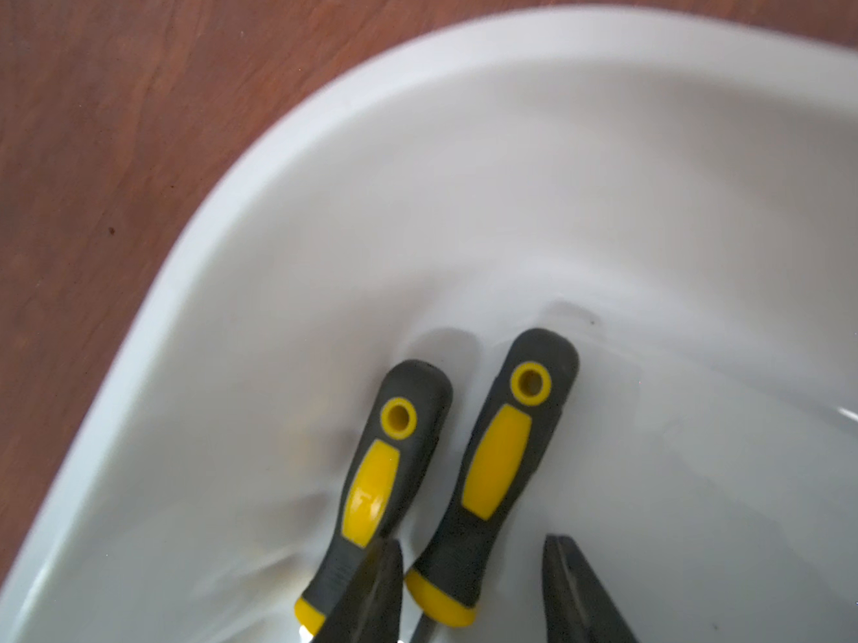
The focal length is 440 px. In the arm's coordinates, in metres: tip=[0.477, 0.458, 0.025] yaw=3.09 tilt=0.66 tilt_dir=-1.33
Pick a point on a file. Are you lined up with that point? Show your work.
File: pixel (494, 469)
Spot straight below the gripper: (485, 571)
Gap right in the picture ≈ 0.004 m
Gap up in the picture ≈ 0.021 m
Picture right, in the arm's axes = (cos(yaw), sin(yaw)) = (cos(3.09), sin(3.09)) = (-0.999, 0.052)
Picture up, in the arm's axes = (-sin(yaw), cos(yaw)) = (-0.052, -0.999)
Move = gap right × picture right + gap up × picture up = 0.004 × (-0.999, 0.052) + 0.021 × (-0.052, -0.999) = (-0.005, -0.021) m
Goal = tip + move = (0.477, 0.458) + (-0.005, -0.021) = (0.472, 0.437) m
Distance to move = √((-0.005)² + (-0.021)²) = 0.022 m
Lined up (within 0.02 m)? 0.022 ≥ 0.02, so no
